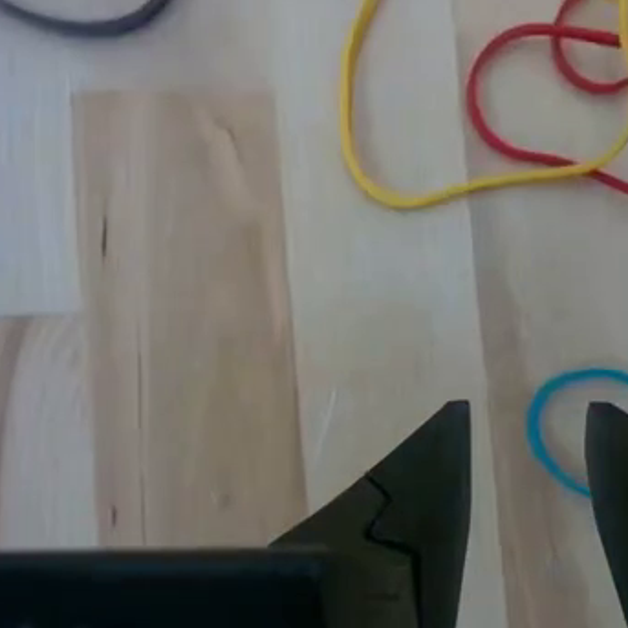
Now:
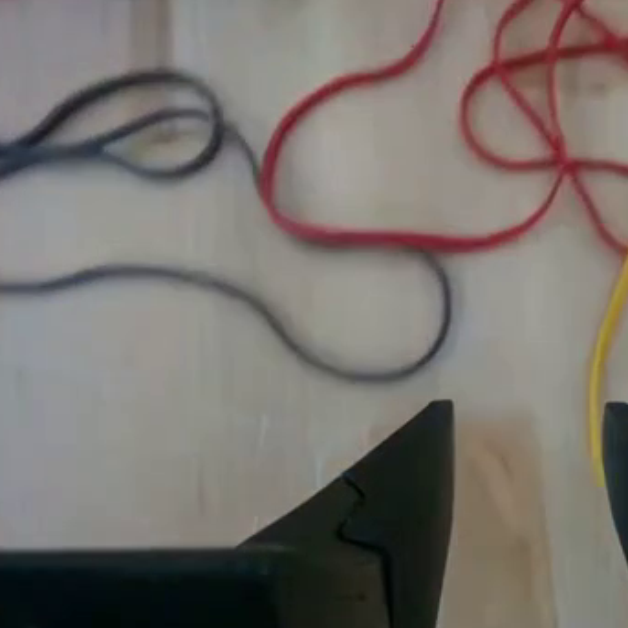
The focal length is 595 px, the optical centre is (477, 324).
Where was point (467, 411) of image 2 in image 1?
[199, 86]
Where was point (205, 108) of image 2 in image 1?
out of view
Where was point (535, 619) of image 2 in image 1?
[265, 310]
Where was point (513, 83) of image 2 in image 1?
out of view
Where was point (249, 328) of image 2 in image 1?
out of view
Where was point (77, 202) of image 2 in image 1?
out of view
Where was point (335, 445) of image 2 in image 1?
[31, 103]
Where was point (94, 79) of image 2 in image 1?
out of view
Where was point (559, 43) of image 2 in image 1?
out of view
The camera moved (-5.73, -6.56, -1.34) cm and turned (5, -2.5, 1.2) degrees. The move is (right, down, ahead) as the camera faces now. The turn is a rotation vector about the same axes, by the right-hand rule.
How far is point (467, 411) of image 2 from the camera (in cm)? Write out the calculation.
Same point in image 1: (199, 86)
Lens distortion: small
Corrected for the turn = (199, 86) rotated by (-5, 2.5, -1.2) degrees = (233, 153)
Parallax in y = 153 - 411 = -258 px
Pixels from centre = 153 - 324 = -171 px
Depth = (focal length · move down - pixels from centre · move ahead) / parallax = (595 · (-6.56) - (-171) · (-1.34)) / (-258) = (-3903.2 - 229.14) / (-258) = -4132.34 / (-258) = 16.0 cm
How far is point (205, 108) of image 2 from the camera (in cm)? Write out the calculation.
Same point in image 1: out of view, so can't triangulate
Depth by eye ≈ 15.7 cm
